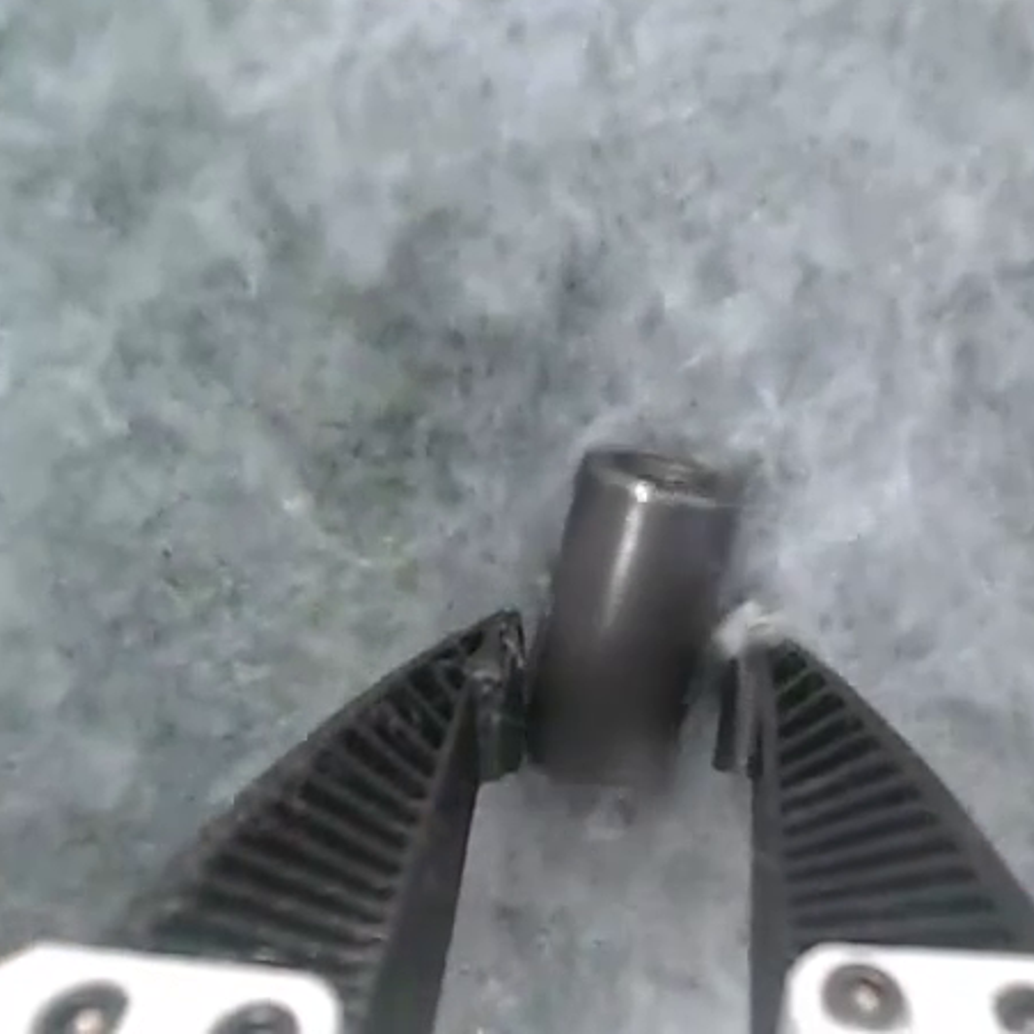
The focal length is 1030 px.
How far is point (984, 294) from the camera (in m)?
0.119
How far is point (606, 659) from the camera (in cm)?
11.8
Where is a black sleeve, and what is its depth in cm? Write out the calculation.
Pixel: (636, 578)
Endpoints: (584, 784), (669, 457)
Size in pixels = sqrt((669 - 584)**2 + (784 - 457)**2) = 338 px
True size ~ 4.0 cm
Distance from the camera = focal length * true size / size in pixels = 1030 * 4.0 / 338 = 12.2 cm
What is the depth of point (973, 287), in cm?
11.8
